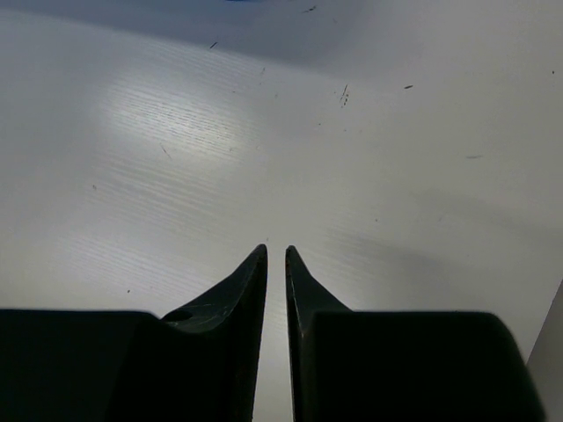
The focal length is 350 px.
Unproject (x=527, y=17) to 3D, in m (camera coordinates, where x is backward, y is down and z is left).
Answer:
(-0.275, -0.154, -0.191)

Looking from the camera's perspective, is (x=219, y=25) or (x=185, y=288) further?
(x=185, y=288)

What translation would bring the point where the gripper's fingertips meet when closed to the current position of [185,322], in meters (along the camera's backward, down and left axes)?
(0.078, 0.005, 0.016)

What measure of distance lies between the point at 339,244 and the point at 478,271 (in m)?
0.124

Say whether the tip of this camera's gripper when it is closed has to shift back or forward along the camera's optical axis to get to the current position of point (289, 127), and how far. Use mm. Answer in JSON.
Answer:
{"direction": "forward", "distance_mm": 143}

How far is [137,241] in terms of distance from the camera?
12.09 inches

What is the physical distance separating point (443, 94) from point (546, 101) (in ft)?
0.280

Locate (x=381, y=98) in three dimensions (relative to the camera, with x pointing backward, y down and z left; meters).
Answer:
(-0.287, -0.091, -0.077)

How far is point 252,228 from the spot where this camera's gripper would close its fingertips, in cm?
15.6

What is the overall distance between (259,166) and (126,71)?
0.139 metres

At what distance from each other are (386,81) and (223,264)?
0.686 feet

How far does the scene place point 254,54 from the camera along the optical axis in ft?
0.935

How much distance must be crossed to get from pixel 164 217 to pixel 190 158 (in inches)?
2.24

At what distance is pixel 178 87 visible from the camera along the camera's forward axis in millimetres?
290

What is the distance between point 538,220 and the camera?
0.968 ft

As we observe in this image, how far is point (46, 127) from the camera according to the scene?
298 millimetres

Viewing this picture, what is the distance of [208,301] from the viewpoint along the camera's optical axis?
8.8cm

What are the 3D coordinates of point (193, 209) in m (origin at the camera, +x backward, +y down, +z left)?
(-0.302, 0.001, 0.083)

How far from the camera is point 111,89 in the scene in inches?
11.50

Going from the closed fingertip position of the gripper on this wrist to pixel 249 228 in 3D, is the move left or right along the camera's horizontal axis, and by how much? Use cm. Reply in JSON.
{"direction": "left", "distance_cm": 2.9}

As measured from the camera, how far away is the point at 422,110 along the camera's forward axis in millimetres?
287

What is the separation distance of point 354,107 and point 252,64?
9.2 centimetres

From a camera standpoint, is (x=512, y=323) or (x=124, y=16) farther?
(x=512, y=323)

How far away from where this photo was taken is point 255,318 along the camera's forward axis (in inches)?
4.40
